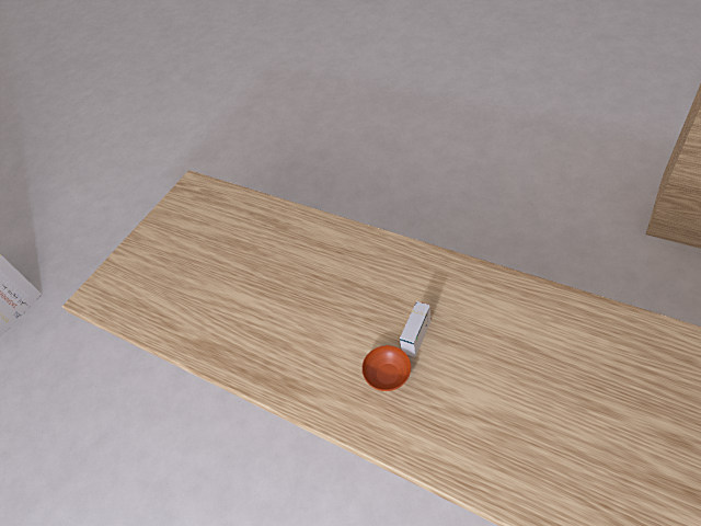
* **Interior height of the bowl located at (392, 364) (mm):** 29 mm
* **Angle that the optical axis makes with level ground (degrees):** 52°
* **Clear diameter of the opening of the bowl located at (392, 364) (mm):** 94 mm
